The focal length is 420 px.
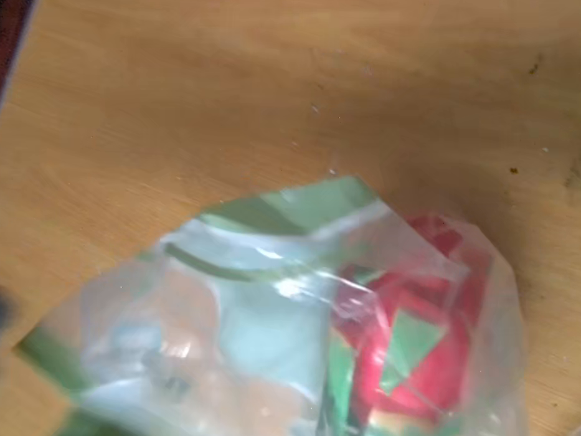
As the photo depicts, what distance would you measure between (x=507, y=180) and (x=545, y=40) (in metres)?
0.09

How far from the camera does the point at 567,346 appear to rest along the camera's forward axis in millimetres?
232

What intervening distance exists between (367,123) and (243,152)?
11.1 centimetres

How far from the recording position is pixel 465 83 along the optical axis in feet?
0.97

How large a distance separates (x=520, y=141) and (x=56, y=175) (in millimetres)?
457

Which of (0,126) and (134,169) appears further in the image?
(0,126)

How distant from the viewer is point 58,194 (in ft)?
1.57

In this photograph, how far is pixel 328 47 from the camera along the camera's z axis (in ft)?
1.17

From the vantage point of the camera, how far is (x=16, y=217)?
501 mm

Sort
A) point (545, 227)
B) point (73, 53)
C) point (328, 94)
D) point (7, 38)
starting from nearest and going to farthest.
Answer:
point (545, 227) → point (328, 94) → point (73, 53) → point (7, 38)

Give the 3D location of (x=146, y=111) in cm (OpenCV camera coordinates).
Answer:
(-14.0, -9.6, 44.0)

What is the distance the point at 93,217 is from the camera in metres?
0.44

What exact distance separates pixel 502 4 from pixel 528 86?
2.46 inches

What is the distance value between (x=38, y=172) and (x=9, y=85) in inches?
5.26

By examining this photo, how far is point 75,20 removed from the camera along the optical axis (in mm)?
524

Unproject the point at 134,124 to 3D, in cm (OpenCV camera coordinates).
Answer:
(-15.3, -8.4, 44.4)

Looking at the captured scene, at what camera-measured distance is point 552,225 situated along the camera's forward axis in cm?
25.0

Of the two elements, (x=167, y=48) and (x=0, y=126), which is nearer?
(x=167, y=48)

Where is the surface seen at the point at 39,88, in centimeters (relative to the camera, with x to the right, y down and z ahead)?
(-28.8, -13.7, 53.0)

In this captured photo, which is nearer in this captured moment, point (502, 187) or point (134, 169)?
point (502, 187)

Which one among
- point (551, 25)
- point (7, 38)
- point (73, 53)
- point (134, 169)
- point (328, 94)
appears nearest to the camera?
point (551, 25)

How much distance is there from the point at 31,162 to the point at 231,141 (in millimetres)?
273

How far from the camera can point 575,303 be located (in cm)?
23.5
